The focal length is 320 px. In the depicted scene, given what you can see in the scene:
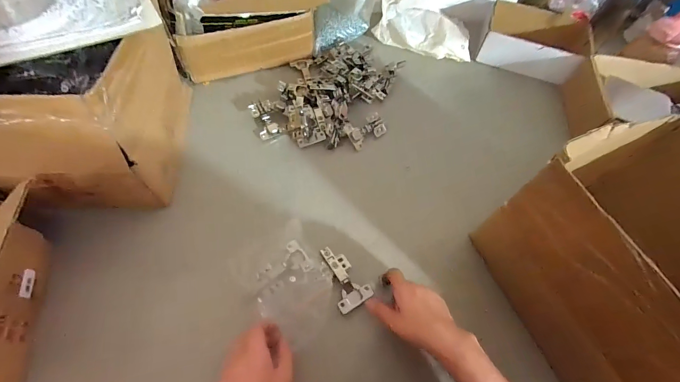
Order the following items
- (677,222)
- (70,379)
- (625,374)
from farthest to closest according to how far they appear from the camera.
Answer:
(677,222), (70,379), (625,374)

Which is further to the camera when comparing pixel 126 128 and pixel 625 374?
pixel 126 128

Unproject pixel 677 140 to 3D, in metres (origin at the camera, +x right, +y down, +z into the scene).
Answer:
(0.485, -0.073, 0.454)

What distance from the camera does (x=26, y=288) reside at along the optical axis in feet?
1.48

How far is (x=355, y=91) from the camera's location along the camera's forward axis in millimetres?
747

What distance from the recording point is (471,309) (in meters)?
0.56

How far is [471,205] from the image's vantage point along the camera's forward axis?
63.6 centimetres

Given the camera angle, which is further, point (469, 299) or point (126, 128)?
point (469, 299)

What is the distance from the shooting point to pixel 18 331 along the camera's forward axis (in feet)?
1.41

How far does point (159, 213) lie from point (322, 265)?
31.9cm

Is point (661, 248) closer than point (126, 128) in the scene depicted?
No

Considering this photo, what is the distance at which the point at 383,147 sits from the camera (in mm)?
697

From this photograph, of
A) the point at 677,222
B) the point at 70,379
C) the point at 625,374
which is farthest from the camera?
the point at 677,222

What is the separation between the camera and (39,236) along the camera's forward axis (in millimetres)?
486

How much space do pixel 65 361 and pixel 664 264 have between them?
1029mm

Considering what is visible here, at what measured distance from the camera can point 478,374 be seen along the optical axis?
0.37m

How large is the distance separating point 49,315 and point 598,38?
1374 mm

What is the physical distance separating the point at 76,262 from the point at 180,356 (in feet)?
0.74

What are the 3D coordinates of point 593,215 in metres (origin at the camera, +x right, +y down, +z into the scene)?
(0.284, 0.027, 0.355)

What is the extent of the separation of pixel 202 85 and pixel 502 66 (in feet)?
2.53

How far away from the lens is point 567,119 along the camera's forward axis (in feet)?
2.60

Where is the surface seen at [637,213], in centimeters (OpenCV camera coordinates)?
(58.2, 4.4, 61.9)

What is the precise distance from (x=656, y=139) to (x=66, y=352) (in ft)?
3.09
